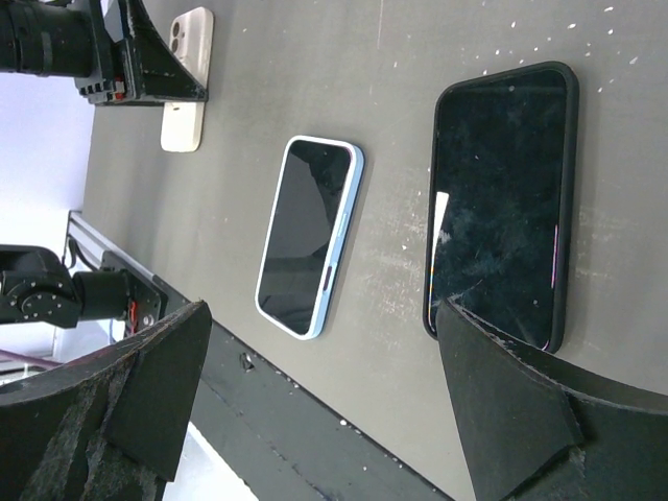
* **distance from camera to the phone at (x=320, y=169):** 0.304 m
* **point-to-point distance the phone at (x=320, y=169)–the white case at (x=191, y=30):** 0.268 m
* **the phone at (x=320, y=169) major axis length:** 0.151 m
